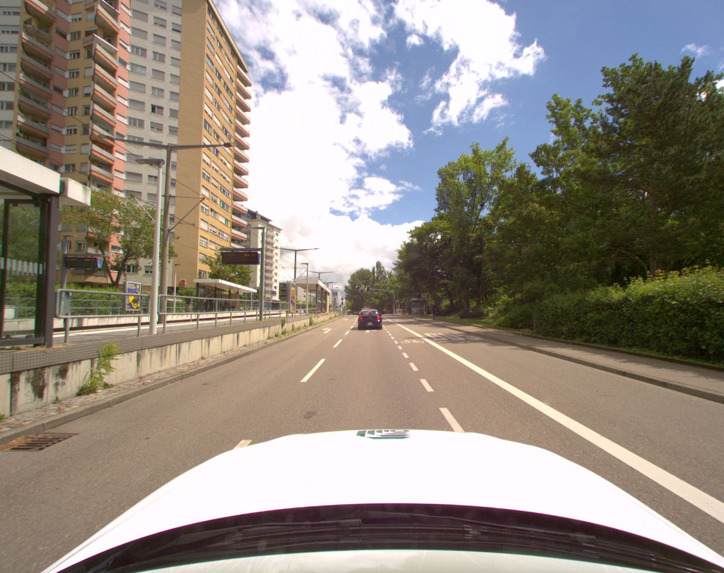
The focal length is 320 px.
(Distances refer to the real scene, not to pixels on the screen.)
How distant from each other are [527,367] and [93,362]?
8.94m

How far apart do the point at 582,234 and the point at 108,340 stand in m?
16.5

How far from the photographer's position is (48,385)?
497cm

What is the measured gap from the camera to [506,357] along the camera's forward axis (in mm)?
9202

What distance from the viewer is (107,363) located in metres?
6.02

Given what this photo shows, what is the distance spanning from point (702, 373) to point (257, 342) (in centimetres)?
1327

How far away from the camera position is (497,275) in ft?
90.2

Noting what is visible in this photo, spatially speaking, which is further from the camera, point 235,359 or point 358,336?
point 358,336

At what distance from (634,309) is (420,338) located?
831 cm

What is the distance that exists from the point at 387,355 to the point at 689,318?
7753 mm

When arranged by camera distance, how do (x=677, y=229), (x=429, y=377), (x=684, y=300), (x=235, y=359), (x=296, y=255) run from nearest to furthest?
(x=429, y=377)
(x=684, y=300)
(x=235, y=359)
(x=677, y=229)
(x=296, y=255)

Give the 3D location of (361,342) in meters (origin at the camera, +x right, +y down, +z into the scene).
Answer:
(0.02, 2.46, 14.27)

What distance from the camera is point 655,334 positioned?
27.1 ft

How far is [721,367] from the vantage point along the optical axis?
20.9ft

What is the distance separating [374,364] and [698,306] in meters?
7.78

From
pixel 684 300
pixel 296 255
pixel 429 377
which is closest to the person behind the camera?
pixel 429 377

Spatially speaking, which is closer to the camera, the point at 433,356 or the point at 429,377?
the point at 429,377

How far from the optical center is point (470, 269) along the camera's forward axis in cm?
3371

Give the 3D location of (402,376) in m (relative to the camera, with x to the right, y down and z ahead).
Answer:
(0.92, 1.96, 6.99)

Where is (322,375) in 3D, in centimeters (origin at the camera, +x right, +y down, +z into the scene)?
(-88, 197, 723)

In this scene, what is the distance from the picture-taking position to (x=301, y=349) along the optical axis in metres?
12.3

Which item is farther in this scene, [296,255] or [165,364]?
[296,255]

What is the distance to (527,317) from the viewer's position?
21598 millimetres
